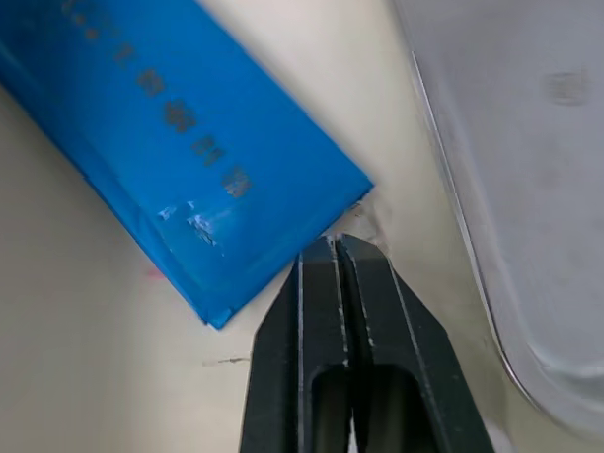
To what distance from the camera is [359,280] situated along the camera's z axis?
7.1 centimetres

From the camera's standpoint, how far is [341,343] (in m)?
0.06

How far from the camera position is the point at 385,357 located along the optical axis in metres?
0.06

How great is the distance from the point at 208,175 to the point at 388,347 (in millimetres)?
103

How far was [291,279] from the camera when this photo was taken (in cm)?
7.4

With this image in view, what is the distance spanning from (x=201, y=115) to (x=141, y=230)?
5.0 centimetres

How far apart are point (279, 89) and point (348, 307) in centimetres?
11.5

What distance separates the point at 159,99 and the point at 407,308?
5.10 inches

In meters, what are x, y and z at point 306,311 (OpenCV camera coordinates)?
(0.001, 0.014, 0.066)

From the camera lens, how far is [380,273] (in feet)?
0.24

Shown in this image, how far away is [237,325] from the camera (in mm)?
141

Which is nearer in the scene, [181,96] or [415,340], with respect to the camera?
[415,340]

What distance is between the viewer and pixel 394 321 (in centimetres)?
6.4

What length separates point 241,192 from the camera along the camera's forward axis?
5.57 inches

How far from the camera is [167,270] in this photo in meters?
0.14

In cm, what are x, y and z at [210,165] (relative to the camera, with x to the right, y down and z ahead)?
(-3.4, -2.3, 14.4)

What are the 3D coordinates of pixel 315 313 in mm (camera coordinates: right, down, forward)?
(2, 15, 65)

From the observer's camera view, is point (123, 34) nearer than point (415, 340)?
No

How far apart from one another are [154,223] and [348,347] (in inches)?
3.95

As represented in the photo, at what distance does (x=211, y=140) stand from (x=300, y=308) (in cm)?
10.0

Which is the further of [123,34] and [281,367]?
[123,34]
